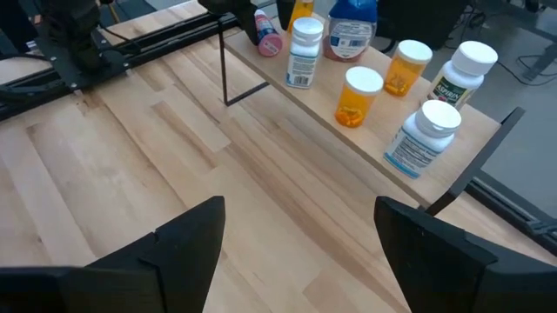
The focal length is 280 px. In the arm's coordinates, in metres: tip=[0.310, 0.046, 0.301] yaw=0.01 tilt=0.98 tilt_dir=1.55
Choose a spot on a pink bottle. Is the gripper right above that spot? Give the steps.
Pink bottle: pixel (266, 39)
Going straight down, the gripper lands: below the picture
Offset right in the picture ≈ -0.020 m
Offset up in the picture ≈ 0.342 m
Picture right, in the arm's axes = (cos(yaw), sin(yaw)) = (cos(0.01), sin(0.01)) = (1.000, 0.010)
Picture up, in the arm's axes = (-sin(yaw), cos(yaw)) = (-0.010, 1.000)
Move = offset right × picture right + offset up × picture up = -0.020 × (1.000, 0.010) + 0.342 × (-0.010, 1.000) = (-0.023, 0.342) m
Target = tip + move = (0.310, 0.046) + (-0.023, 0.342) = (0.287, 0.388) m
Length of the move = √((-0.023)² + 0.342²) = 0.343 m
Lined up (within 0.02 m)? 0.343 ≥ 0.02, so no
